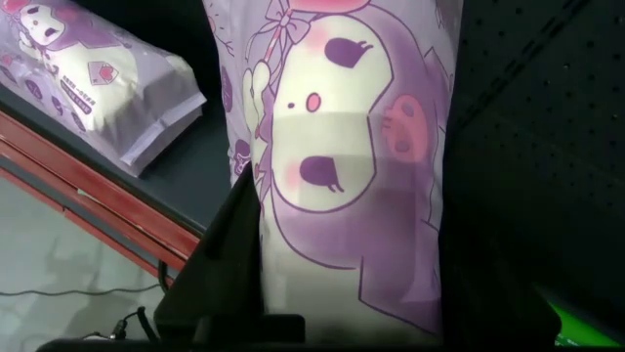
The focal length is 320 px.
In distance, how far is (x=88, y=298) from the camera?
3.514ft

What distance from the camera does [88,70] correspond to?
0.25 m

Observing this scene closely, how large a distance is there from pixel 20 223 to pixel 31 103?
1.06 m

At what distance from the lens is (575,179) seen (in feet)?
1.25

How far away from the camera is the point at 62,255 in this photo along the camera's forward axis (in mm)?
1090

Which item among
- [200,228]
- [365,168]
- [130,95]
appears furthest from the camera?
[200,228]

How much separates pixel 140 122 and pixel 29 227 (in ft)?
3.84

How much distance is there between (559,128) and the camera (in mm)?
354

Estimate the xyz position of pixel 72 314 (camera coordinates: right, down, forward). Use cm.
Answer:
(-78.0, 44.7, 104.7)

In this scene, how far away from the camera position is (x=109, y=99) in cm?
25.2

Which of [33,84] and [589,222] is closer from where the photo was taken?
[33,84]

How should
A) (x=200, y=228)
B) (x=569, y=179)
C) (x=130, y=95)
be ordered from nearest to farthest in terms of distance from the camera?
(x=130, y=95) < (x=200, y=228) < (x=569, y=179)

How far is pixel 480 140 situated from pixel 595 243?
0.560 feet

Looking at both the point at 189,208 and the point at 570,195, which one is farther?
the point at 570,195

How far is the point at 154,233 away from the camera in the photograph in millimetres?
330

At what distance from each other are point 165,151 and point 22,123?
0.16 meters

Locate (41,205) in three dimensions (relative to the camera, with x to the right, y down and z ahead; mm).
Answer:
(-939, 101, 1115)

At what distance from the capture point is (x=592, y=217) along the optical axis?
38.5cm

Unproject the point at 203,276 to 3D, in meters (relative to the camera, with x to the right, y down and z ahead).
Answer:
(-0.025, 0.023, 0.075)

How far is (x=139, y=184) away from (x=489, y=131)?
403mm

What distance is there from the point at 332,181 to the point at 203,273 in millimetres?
37

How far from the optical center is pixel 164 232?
1.059ft
